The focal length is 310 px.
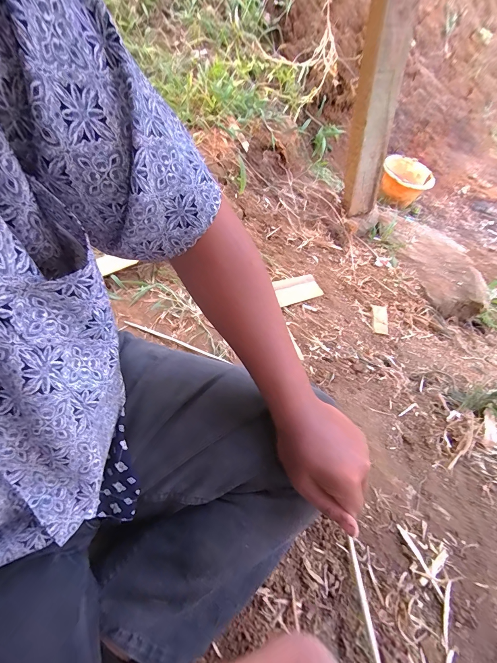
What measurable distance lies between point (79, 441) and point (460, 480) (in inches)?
24.71

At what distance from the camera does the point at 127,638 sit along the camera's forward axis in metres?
0.315

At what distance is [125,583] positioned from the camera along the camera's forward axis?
333 mm

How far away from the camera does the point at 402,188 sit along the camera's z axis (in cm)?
154.1

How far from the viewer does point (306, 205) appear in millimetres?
966

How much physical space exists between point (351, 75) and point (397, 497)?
182.9 centimetres

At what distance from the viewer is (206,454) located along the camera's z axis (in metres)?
0.343

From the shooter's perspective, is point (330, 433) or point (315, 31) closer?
point (330, 433)

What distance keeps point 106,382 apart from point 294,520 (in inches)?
9.78

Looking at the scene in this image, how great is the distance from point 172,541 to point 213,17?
175.4cm

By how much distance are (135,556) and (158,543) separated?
0.102ft

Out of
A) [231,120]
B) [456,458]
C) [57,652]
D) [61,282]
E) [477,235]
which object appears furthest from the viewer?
[477,235]

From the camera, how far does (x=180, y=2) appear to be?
1.330 metres

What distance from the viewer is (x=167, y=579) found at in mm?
324

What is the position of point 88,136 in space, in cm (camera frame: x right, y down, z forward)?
(-10.0, -12.2, 19.1)

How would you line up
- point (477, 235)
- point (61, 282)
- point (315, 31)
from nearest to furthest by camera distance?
point (61, 282) → point (315, 31) → point (477, 235)

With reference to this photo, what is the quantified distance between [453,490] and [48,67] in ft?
2.379

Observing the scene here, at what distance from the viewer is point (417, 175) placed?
175.1cm

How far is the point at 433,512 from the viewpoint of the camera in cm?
49.3

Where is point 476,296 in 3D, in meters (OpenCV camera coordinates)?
(0.616, -0.094, 0.825)

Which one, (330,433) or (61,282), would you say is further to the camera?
(330,433)

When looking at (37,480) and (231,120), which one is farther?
(231,120)

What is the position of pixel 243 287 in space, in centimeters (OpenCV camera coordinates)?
(-0.5, -4.0, 28.2)
